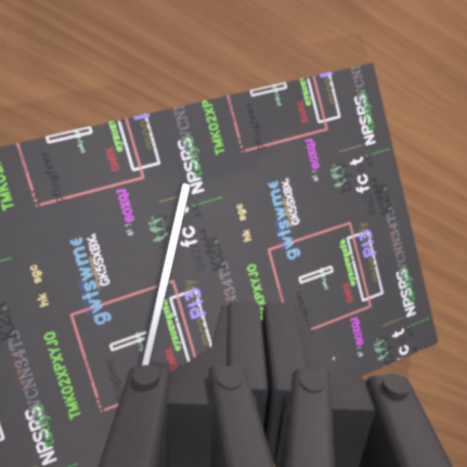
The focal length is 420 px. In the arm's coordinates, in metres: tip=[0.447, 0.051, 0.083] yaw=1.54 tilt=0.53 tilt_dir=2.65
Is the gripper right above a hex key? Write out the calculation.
Hex key: at (165, 274)
Spot straight below the gripper: (208, 293)
Gap right in the picture: about -0.016 m
Gap up in the picture: about 0.008 m
Picture right, in the arm's axes = (cos(yaw), sin(yaw)) = (cos(1.54), sin(1.54)) = (0.031, 1.000)
Picture up, in the arm's axes = (-sin(yaw), cos(yaw)) = (-1.000, 0.031)
Move = gap right * picture right + gap up * picture up = -0.016 * (0.031, 1.000) + 0.008 * (-1.000, 0.031) = (-0.008, -0.016) m
Target = tip + move = (0.447, 0.051) + (-0.008, -0.016) = (0.439, 0.035) m
Length of the move = sqrt((-0.008)^2 + (-0.016)^2) = 0.018 m
Lined up (within 0.02 m)? 0.018 < 0.02, so yes
